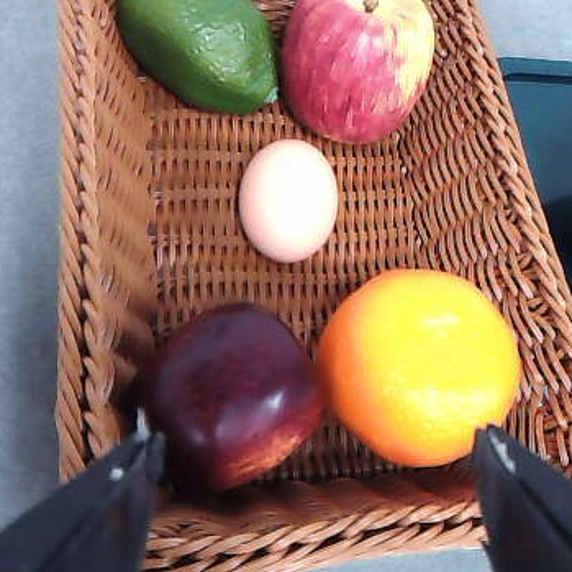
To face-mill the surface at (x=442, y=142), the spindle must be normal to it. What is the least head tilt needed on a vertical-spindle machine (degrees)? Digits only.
64
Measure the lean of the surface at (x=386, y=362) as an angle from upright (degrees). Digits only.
61
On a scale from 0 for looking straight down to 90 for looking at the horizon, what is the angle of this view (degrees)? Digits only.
28
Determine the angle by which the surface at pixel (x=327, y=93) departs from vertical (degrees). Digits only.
9
